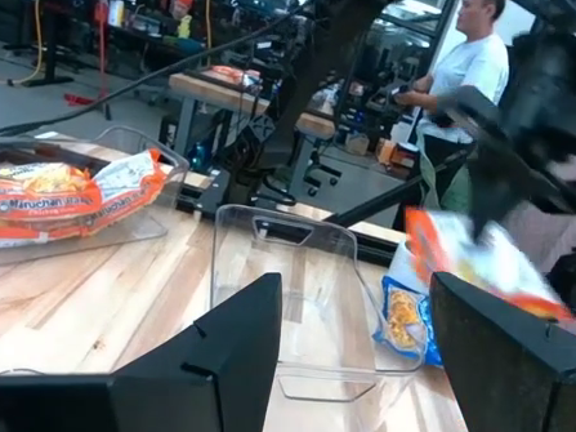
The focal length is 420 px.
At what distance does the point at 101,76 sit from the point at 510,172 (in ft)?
16.25

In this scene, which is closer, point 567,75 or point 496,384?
point 496,384

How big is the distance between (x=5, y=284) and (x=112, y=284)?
10.0 cm

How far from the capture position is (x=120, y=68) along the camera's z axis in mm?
4455

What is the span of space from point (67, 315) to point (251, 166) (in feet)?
1.08

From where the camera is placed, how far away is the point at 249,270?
594 millimetres

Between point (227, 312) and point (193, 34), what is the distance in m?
4.50

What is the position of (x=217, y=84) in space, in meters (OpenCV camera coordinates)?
(-0.331, -0.621, 2.003)

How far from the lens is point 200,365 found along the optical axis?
61 mm

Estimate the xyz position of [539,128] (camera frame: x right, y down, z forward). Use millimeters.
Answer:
(214, -75, 340)

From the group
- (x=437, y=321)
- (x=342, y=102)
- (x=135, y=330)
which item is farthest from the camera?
(x=342, y=102)

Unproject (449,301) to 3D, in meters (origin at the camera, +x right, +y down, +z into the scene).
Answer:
(0.036, 0.019, 0.090)

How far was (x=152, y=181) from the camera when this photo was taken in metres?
0.57

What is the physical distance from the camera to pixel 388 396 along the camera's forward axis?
1.438ft

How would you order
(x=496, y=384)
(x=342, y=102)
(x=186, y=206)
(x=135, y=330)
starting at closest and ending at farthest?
(x=496, y=384) → (x=135, y=330) → (x=186, y=206) → (x=342, y=102)

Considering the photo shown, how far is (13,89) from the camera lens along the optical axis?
383.9 cm

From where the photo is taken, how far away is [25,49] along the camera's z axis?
469.5 cm

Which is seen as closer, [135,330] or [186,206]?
[135,330]

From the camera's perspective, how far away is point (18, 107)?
11.269 feet

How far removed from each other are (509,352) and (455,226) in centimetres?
33.0

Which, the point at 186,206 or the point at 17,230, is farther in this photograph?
the point at 186,206

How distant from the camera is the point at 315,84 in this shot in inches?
22.47
